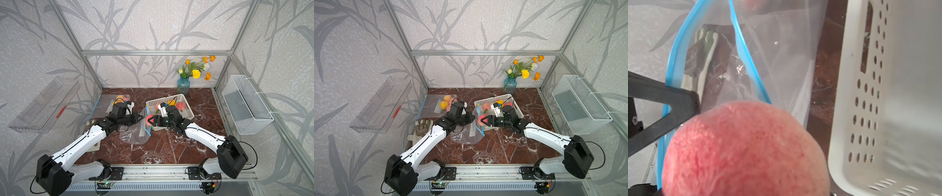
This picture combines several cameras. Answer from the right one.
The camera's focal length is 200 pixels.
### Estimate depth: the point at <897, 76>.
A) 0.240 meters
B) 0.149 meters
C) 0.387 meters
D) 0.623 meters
A) 0.240 meters

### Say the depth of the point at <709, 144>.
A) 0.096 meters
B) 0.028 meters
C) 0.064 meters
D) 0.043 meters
C) 0.064 meters

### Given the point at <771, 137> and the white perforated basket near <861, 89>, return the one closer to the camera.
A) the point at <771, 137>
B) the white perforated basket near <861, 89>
A) the point at <771, 137>

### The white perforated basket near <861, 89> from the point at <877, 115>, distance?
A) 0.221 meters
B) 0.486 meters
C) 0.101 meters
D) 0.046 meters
D) 0.046 meters

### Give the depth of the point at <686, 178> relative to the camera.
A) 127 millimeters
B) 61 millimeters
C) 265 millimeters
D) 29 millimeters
B) 61 millimeters

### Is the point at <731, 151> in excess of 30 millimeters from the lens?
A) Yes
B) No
A) Yes

